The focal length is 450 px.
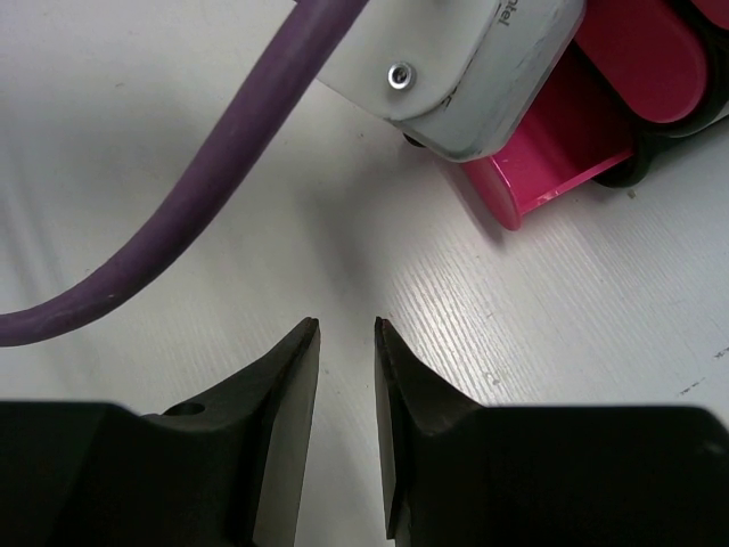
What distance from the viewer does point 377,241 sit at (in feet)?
0.963

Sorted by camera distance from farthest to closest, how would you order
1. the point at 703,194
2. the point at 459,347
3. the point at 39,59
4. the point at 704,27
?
the point at 39,59
the point at 703,194
the point at 459,347
the point at 704,27

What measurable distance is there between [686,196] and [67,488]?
14.20 inches

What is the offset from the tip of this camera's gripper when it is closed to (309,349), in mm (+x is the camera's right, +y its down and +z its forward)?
(-10, 3, -20)

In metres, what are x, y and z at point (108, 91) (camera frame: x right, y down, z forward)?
(-0.193, -0.142, 0.332)

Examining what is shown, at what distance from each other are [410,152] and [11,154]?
11.36 inches

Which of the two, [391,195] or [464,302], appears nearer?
[464,302]

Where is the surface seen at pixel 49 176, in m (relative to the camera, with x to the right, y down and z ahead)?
(-0.225, -0.074, 0.315)

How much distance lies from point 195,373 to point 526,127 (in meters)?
0.268

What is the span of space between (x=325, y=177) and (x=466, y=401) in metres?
0.248

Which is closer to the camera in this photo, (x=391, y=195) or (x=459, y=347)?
(x=459, y=347)

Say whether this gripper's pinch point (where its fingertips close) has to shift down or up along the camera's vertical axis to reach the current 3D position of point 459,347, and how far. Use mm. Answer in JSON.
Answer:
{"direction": "down", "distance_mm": 24}

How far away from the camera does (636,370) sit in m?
0.267

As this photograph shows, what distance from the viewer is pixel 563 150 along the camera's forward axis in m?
0.290

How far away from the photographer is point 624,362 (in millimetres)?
268

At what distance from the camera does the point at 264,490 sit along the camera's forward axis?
7.4cm

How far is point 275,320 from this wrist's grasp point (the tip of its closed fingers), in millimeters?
142

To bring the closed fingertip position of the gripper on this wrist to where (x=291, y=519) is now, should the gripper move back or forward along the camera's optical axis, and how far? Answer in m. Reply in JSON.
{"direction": "back", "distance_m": 0.045}

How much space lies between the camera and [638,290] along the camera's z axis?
0.280 meters

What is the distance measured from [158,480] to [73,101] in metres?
0.381

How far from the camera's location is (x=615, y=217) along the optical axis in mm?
293

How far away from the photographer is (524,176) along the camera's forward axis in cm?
29.3

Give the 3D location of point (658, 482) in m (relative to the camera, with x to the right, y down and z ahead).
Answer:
(0.021, 0.014, 0.031)

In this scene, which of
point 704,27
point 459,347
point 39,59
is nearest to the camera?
point 704,27

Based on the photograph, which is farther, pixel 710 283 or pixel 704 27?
pixel 710 283

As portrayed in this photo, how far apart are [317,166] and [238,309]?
11.1 cm

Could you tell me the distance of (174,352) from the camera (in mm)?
279
